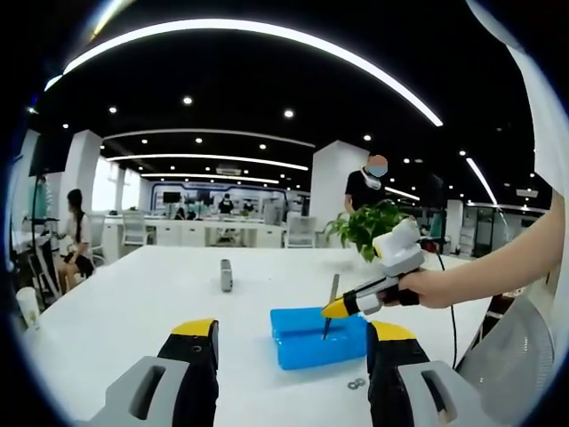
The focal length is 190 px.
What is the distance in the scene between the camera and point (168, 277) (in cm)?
51.1

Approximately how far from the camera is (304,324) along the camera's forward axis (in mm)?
340

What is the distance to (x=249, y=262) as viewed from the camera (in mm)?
825

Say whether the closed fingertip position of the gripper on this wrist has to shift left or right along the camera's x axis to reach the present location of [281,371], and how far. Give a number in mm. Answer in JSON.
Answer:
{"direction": "left", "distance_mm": 25}

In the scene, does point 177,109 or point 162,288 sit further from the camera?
point 177,109

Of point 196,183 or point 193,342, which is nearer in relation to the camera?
point 193,342

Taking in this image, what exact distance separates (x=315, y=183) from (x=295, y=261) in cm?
337.2

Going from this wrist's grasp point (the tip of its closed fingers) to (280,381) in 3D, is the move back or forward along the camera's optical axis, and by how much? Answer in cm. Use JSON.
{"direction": "forward", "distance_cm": 9.0}

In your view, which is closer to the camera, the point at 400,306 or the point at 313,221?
the point at 400,306

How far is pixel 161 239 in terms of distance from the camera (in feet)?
7.20

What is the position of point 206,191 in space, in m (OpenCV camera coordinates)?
(-2.614, -1.197, 4.996)

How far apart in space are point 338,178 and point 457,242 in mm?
4088

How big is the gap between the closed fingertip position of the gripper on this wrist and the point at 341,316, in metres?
0.18

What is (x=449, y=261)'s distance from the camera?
1.07 m

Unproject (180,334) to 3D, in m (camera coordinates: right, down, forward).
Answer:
(-0.063, 0.056, 0.077)

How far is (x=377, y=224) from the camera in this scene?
0.71m

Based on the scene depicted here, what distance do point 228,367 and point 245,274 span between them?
46.3 cm

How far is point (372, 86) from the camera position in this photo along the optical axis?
1795mm

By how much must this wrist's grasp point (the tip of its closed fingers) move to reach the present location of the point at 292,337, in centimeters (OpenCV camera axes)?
(-0.9, 14.1, 20.2)

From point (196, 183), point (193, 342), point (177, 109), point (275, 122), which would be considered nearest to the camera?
point (193, 342)

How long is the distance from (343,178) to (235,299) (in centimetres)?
330.8

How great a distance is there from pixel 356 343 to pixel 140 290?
546 millimetres

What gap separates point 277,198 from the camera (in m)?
5.21

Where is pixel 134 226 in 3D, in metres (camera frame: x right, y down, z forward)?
(-2.384, -0.090, 2.024)

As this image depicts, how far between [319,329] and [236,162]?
17.250 feet

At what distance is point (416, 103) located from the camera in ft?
4.34

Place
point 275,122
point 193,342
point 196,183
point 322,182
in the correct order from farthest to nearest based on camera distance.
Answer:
point 196,183 > point 322,182 > point 275,122 > point 193,342
